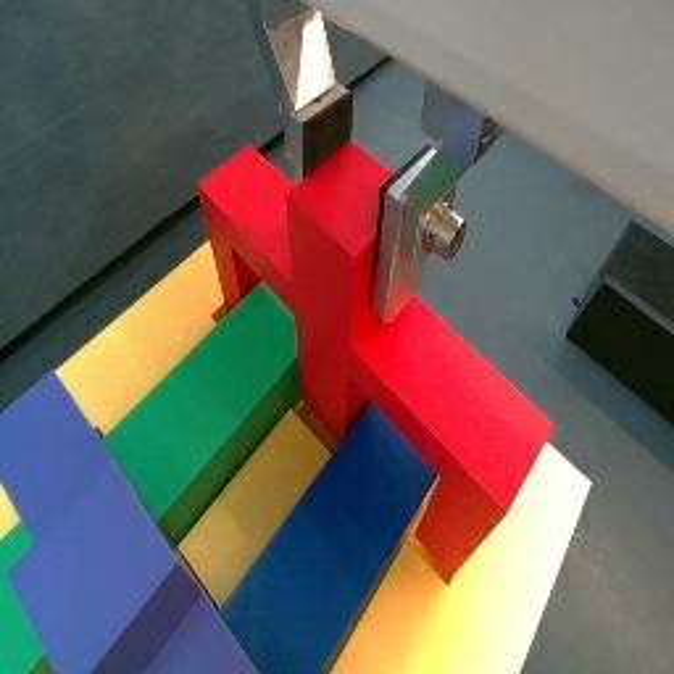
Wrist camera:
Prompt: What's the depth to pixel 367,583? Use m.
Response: ~0.150 meters.

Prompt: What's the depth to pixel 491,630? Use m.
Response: ~0.171 meters.

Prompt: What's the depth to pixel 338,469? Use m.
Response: ~0.168 meters.

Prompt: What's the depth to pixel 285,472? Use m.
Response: ~0.194 meters.

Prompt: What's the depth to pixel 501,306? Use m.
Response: ~0.321 meters.

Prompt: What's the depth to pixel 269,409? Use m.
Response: ~0.194 meters.

